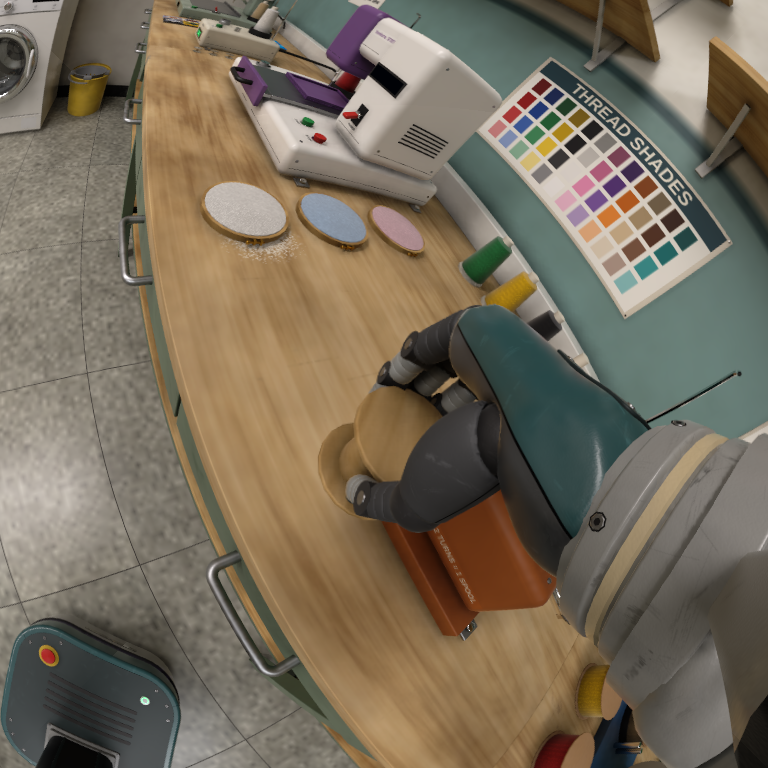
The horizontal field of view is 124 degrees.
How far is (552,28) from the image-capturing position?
1.611ft

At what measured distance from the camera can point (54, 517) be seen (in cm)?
61.3

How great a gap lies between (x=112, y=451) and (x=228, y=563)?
0.830 m

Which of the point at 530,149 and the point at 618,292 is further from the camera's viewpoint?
the point at 530,149

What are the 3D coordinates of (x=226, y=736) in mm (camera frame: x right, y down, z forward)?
(-441, 986, 569)

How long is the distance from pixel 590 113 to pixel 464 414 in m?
0.858

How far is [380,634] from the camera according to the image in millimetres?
248

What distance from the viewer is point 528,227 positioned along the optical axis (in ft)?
2.358

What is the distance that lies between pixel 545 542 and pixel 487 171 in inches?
35.84

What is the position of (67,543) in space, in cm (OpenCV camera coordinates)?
(-84.0, 42.3, 60.8)

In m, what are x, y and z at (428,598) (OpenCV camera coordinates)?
(0.040, 0.194, 0.280)

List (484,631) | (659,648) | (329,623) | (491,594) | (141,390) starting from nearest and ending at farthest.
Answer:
(659,648) → (329,623) → (491,594) → (484,631) → (141,390)

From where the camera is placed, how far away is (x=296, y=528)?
25.7 cm

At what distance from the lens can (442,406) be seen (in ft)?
0.666

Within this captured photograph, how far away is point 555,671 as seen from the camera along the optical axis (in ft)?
1.069

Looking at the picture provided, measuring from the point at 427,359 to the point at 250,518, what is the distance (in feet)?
0.588

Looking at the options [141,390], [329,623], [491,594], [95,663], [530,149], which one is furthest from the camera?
[141,390]

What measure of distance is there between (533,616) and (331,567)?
287mm

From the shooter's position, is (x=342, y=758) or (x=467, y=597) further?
(x=342, y=758)

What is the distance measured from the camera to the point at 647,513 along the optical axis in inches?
1.91

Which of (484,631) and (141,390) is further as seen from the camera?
(141,390)

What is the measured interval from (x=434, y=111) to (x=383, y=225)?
0.717 feet

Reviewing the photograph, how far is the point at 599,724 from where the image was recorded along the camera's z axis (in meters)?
0.313
